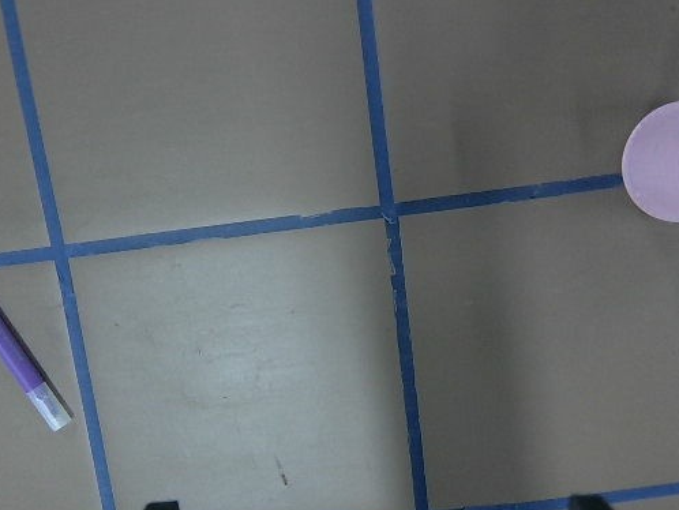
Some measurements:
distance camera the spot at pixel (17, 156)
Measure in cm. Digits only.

44.6

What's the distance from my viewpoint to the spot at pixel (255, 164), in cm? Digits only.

44.8

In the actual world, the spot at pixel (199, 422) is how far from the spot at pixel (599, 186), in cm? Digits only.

33.8

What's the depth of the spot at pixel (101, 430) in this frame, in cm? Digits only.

47.3

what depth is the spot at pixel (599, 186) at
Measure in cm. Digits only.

45.2

